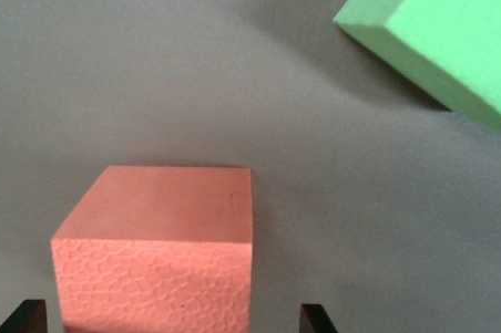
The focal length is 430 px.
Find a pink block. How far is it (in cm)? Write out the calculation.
Position in the image: (151, 252)
Opposite edges: (57, 280), (249, 285)
Size in pixels = sqrt((249 - 57)**2 + (285 - 280)**2) = 192 px
Real size ~ 5.7 cm
Distance from the camera = focal length * real size / size in pixels = 430 * 5.7 / 192 = 12.8 cm
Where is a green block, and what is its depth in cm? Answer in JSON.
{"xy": [452, 6], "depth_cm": 9.8}
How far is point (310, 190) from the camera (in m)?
0.178
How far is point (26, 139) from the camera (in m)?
0.182
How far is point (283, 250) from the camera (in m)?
0.188
